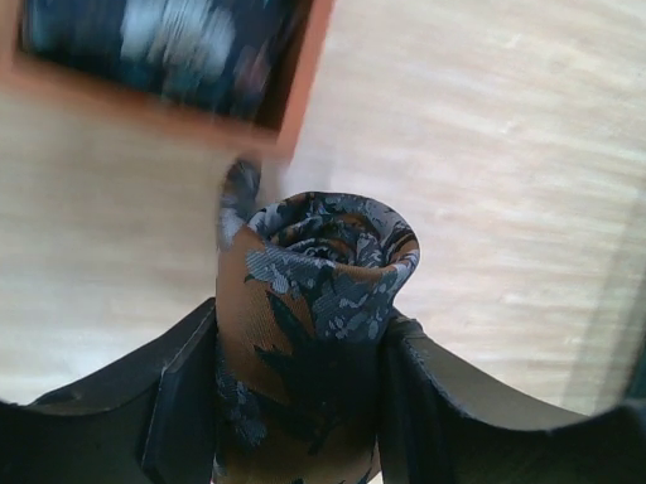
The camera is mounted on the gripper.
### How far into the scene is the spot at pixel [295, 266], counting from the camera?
Roughly 100 millimeters.

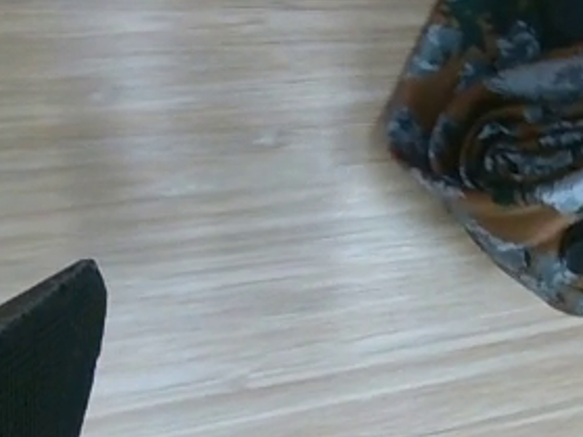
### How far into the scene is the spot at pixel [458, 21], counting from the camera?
Roughly 248 millimeters.

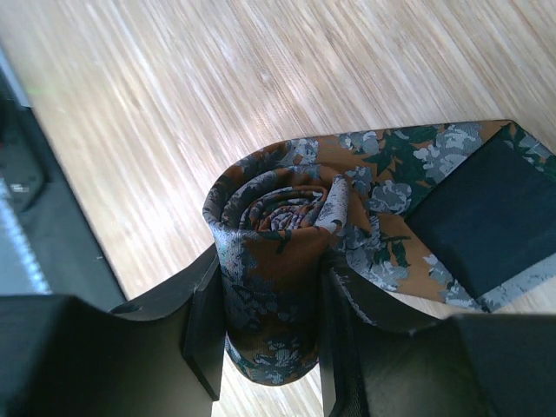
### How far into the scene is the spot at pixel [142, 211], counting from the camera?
Roughly 250 millimeters.

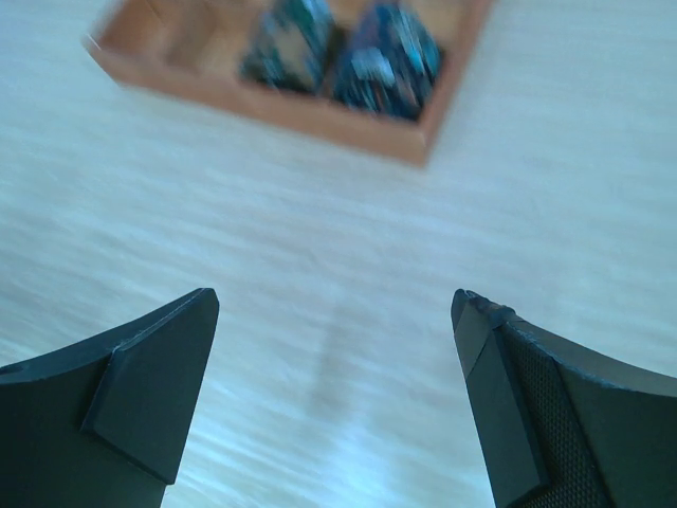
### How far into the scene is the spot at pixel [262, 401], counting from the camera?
Roughly 318 millimeters.

